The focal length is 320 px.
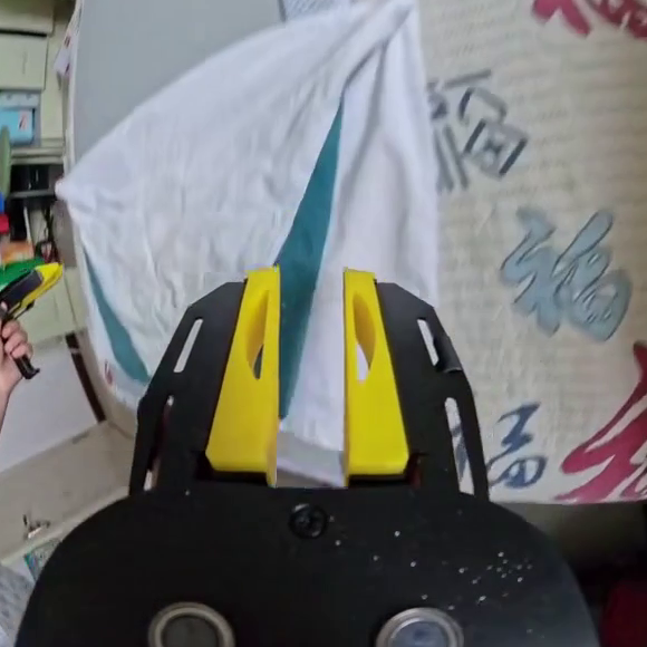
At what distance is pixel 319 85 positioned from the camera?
0.195 metres

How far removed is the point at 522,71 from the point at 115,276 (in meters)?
0.528

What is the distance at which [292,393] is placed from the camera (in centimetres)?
29.3

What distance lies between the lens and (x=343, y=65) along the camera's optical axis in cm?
18.4

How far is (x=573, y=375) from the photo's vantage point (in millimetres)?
188

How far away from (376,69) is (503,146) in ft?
0.353

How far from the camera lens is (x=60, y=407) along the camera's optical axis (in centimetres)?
223.7

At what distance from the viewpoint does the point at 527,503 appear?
0.254 m

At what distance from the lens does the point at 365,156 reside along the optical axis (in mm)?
204

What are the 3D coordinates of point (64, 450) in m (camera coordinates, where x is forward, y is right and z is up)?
(2.199, -2.343, -1.241)

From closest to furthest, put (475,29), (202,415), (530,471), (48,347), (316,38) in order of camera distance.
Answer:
(202,415) → (475,29) → (316,38) → (530,471) → (48,347)

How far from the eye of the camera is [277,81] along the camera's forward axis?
0.679ft

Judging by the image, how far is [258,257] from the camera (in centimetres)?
26.2

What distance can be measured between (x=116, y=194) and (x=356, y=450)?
0.458 metres

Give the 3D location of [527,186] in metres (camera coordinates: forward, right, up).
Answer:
(0.164, 0.132, 0.083)

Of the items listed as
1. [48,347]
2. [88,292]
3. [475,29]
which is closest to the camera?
[475,29]

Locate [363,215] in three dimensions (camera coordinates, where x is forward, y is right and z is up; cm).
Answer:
(21.8, 2.9, 7.8)

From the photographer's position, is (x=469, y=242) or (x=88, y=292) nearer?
(x=469, y=242)

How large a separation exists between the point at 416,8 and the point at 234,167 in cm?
20.0

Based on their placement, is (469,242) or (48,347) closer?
(469,242)

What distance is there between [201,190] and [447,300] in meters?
0.245

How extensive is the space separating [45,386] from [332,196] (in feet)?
10.404

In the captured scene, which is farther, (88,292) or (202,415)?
(88,292)
